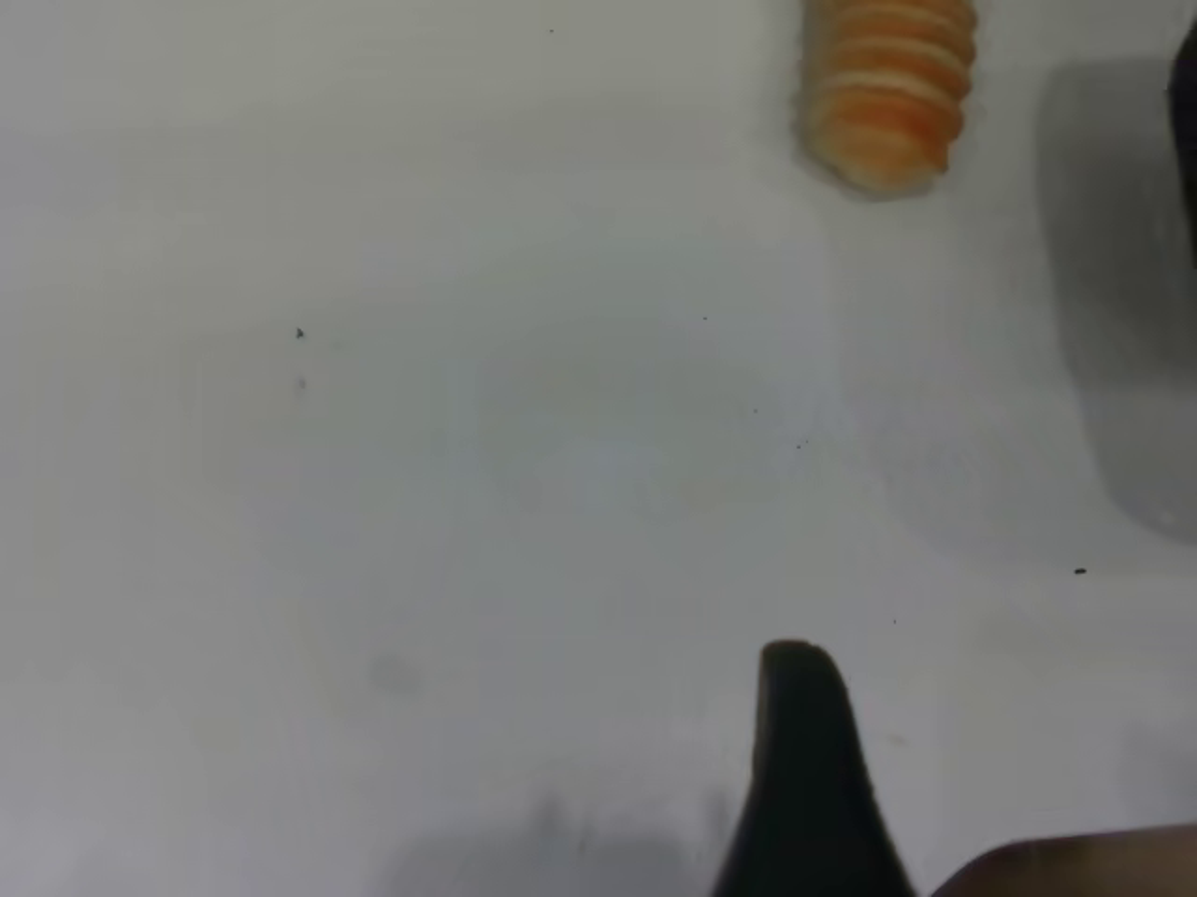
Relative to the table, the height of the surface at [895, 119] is 3.8 cm.
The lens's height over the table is 40.1 cm.
